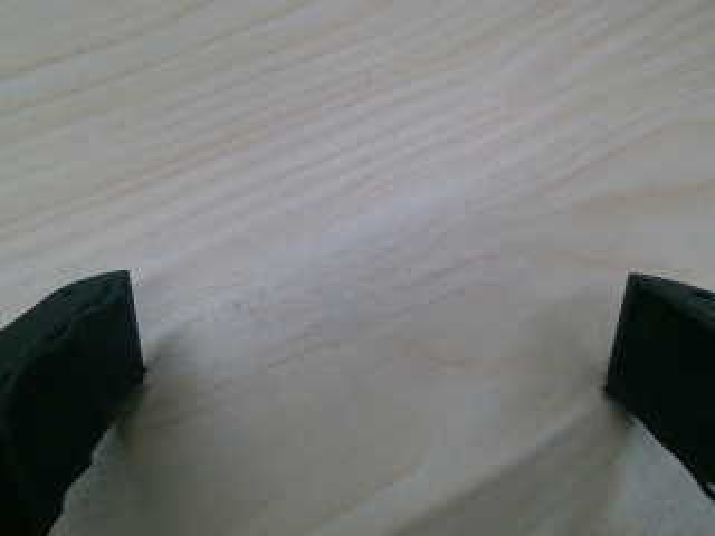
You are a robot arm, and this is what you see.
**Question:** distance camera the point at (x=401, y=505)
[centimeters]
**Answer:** 8.8

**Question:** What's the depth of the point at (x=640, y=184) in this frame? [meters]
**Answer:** 0.121

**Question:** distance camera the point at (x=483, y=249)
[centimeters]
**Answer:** 11.1

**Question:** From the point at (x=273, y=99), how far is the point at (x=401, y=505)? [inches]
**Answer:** 4.0

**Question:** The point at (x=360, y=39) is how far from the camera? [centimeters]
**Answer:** 14.0

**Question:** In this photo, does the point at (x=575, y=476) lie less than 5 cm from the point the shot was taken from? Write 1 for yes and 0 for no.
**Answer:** 0

